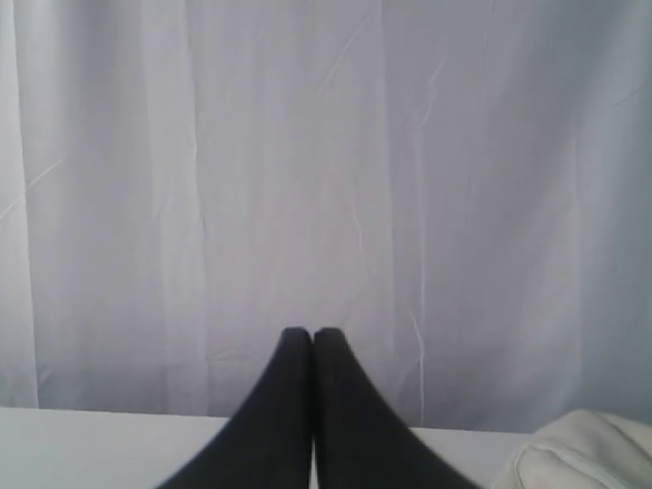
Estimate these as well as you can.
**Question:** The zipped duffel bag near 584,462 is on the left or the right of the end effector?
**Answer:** Right.

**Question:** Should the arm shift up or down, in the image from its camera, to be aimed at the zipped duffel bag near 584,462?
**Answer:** Down.

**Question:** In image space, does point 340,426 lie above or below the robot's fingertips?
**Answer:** Below.

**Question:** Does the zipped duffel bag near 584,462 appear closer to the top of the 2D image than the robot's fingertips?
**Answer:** No.

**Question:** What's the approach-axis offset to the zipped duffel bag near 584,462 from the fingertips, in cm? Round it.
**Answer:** 13 centimetres.

